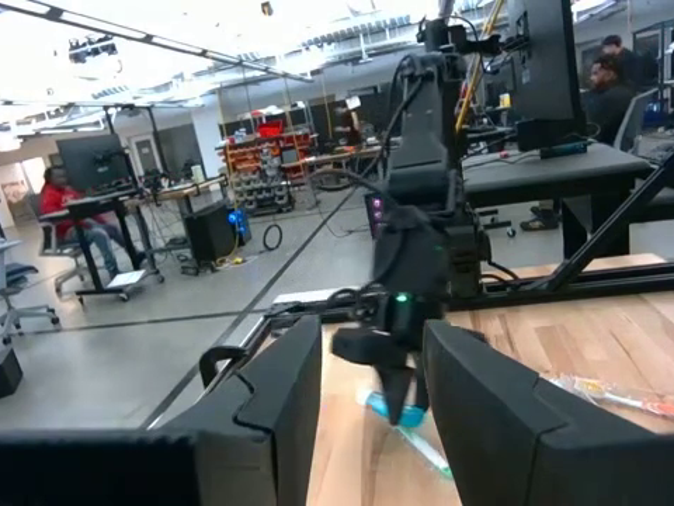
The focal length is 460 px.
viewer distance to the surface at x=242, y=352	59 centimetres.
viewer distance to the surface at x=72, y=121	452 centimetres.
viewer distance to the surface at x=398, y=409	40 centimetres.
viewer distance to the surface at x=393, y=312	40 centimetres.
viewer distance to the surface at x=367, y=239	357 centimetres.
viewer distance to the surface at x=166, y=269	370 centimetres.
